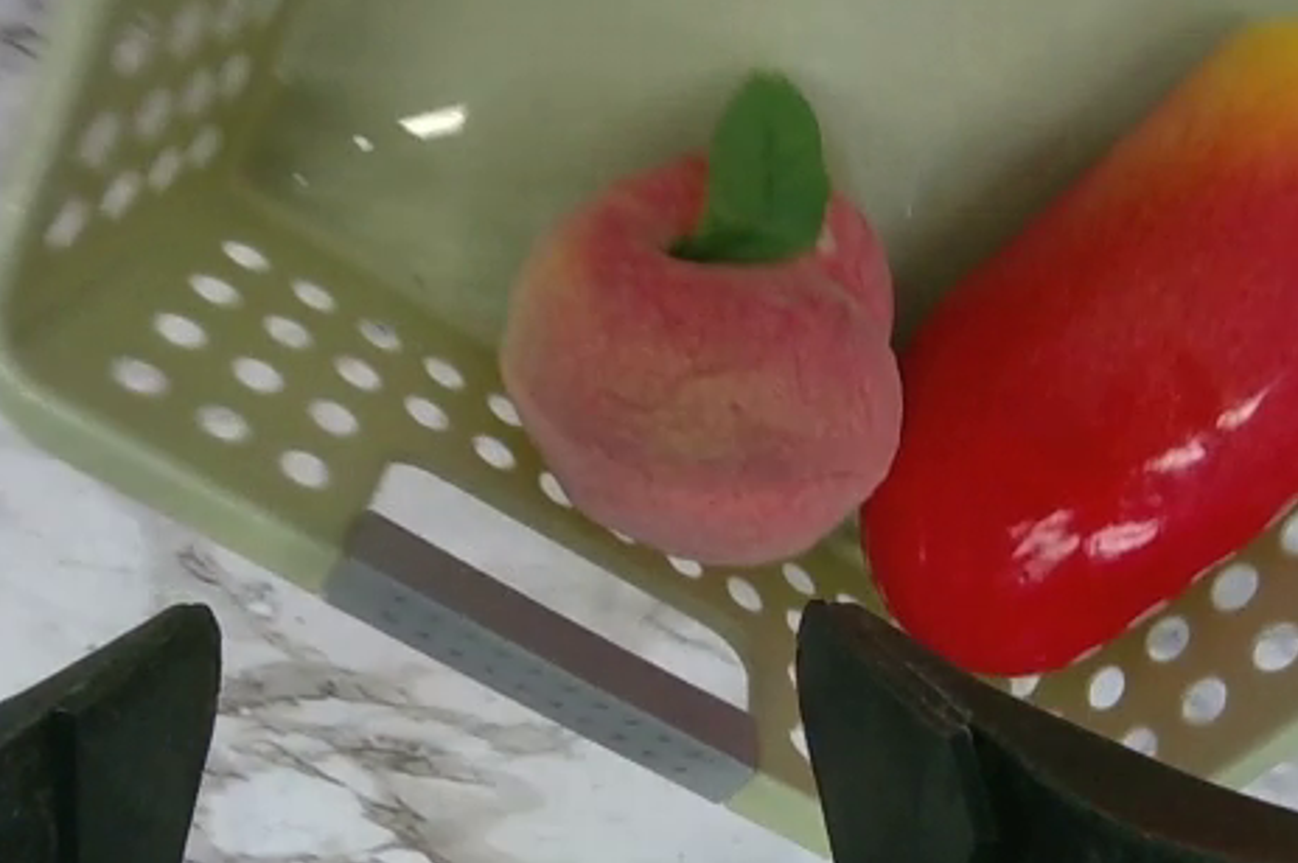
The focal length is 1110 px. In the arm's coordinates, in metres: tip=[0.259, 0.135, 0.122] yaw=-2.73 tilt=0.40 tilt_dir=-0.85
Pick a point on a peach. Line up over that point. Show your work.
Peach: at (710, 404)
Going straight down, the gripper lands at: (544, 476)
Error right in the image ≈ 0.026 m
Error up in the image ≈ 0.018 m
Image right, in the arm's axes = (cos(yaw), sin(yaw)) = (cos(-2.73), sin(-2.73)) = (-0.916, -0.400)
Image up, in the arm's axes = (-sin(yaw), cos(yaw)) = (0.400, -0.916)
Move = error right · image right + error up · image up = 0.026 · (-0.916, -0.400) + 0.018 · (0.400, -0.916) = (-0.017, -0.027) m
New position = tip + move = (0.259, 0.135) + (-0.017, -0.027) = (0.242, 0.108) m
Length of the move = √((-0.017)² + (-0.027)²) = 0.032 m
Lined up before moving (within 0.02 m)? 0.032 ≥ 0.02, so no
